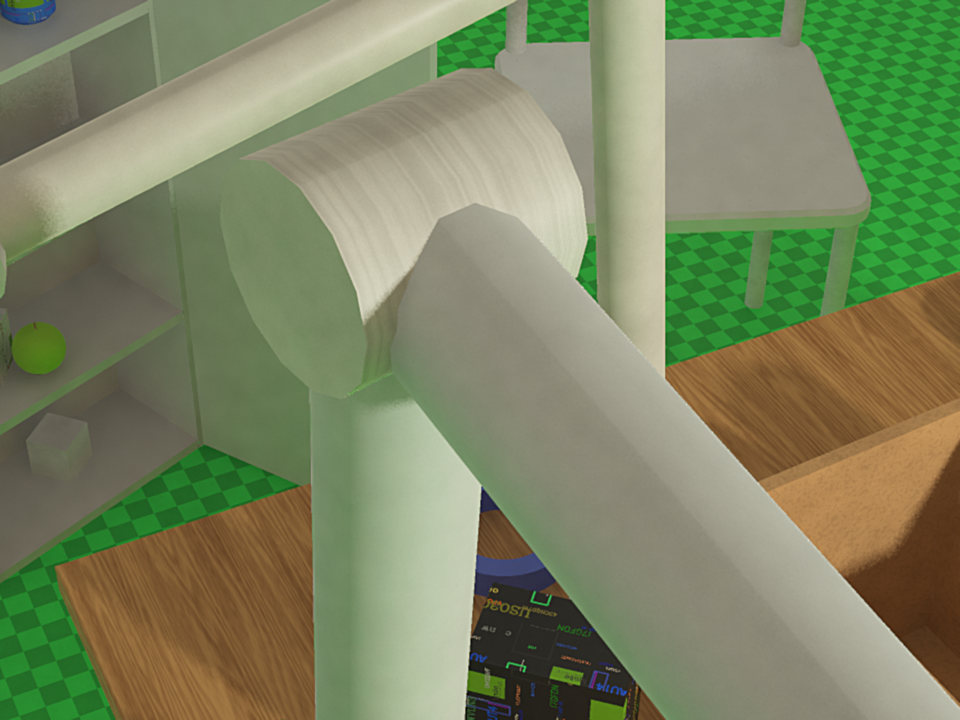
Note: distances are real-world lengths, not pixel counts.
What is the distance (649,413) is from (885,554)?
0.706m

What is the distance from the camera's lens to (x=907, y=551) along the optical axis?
1269mm

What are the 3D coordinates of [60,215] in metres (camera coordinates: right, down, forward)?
(-0.199, -0.069, 0.879)

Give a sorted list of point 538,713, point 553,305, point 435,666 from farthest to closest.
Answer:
1. point 538,713
2. point 435,666
3. point 553,305

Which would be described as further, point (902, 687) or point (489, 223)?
point (489, 223)

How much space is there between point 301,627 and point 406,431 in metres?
0.660

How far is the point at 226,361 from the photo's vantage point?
2457 mm

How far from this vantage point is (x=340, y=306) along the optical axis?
639 millimetres

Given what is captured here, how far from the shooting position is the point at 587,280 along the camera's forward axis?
9.489ft

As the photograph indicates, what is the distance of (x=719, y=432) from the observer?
1.506 m

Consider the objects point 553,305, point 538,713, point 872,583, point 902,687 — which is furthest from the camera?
point 872,583

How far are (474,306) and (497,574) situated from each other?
74.7cm

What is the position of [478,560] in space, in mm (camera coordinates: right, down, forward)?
(-1, 147, 1360)

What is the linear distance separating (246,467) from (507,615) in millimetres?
1484

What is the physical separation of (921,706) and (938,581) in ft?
2.643

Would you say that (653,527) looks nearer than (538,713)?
Yes

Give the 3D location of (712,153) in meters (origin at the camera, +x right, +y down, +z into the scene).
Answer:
(0.294, -0.261, 2.345)

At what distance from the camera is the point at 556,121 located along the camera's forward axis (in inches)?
94.35

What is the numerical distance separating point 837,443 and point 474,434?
36.52 inches

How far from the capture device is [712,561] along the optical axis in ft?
1.843

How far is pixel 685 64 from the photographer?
98.77 inches

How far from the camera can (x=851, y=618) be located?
1.818 ft

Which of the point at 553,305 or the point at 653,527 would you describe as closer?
the point at 653,527
